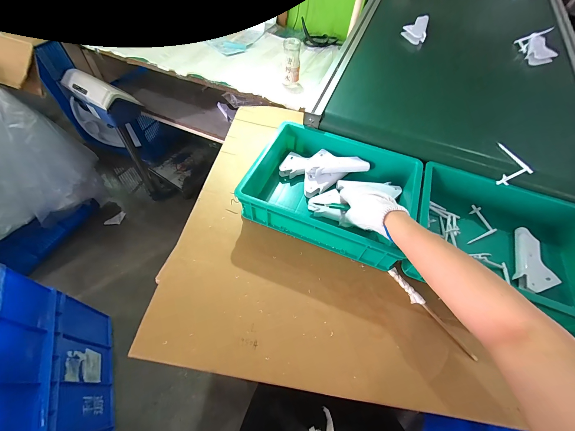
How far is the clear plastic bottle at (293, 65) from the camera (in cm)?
78.3
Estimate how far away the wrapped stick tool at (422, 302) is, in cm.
44.3
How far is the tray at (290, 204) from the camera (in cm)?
54.9
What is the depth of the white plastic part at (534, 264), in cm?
49.9
